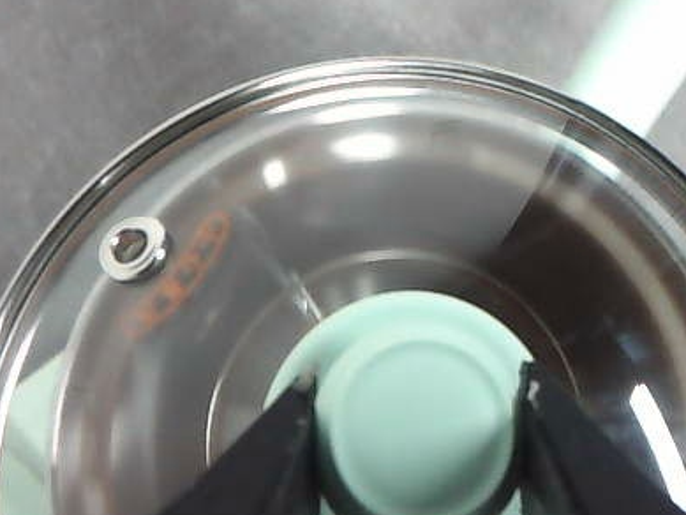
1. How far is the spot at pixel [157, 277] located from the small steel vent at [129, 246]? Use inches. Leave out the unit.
0.3
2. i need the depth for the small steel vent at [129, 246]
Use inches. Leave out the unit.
6.4
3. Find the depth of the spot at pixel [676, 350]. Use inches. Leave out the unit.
6.4
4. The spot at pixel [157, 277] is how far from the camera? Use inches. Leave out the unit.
6.6
